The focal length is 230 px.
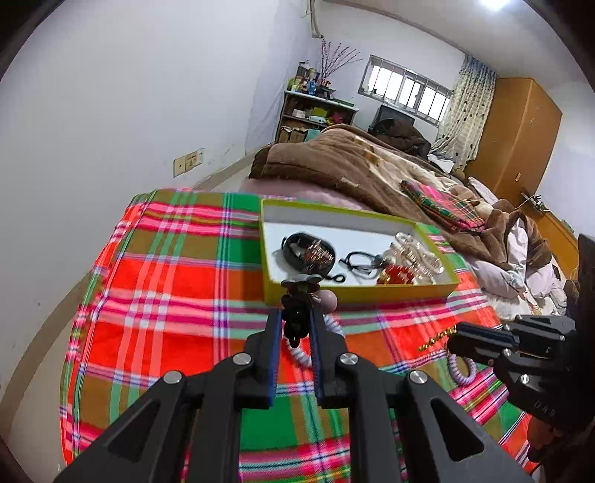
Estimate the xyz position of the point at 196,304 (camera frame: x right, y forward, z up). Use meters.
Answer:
(-0.089, 0.194, -0.044)

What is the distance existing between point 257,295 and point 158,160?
920mm

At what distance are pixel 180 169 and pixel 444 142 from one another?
2584mm

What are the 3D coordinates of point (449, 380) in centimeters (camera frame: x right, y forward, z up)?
(17.2, 18.2, -13.7)

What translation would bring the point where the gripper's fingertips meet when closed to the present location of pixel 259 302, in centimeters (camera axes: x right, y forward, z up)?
(-3.3, 8.5, -1.0)

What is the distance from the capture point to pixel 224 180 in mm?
1475

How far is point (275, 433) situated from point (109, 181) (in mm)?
876

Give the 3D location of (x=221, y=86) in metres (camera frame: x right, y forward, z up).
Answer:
(-0.393, 0.949, 0.925)

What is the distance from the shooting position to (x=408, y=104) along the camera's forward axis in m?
1.938

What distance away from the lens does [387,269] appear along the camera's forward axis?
0.837ft

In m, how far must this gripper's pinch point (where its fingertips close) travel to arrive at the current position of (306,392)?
0.080

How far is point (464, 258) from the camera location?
0.517m

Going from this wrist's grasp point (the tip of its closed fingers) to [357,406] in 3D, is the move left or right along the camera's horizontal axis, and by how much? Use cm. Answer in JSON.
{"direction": "right", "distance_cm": 1.9}

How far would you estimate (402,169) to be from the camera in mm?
980

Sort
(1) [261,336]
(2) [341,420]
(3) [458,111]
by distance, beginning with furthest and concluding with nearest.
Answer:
(3) [458,111], (2) [341,420], (1) [261,336]

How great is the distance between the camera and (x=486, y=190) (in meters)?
1.368

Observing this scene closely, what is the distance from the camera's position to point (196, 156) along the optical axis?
1.070m

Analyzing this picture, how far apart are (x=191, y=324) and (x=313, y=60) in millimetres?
2747

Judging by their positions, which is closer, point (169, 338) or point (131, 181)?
point (169, 338)

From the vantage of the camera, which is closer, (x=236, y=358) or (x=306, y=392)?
(x=236, y=358)

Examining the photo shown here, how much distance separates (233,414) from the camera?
0.055 meters

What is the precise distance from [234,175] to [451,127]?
2.335 m

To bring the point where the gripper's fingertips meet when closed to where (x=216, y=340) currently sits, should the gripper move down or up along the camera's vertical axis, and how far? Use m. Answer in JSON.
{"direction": "down", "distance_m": 0.035}

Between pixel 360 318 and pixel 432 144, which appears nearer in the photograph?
pixel 360 318

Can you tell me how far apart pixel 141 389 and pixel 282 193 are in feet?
1.401

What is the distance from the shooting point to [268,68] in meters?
1.302

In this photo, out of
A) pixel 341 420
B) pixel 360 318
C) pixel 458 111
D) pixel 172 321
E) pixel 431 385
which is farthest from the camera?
pixel 458 111
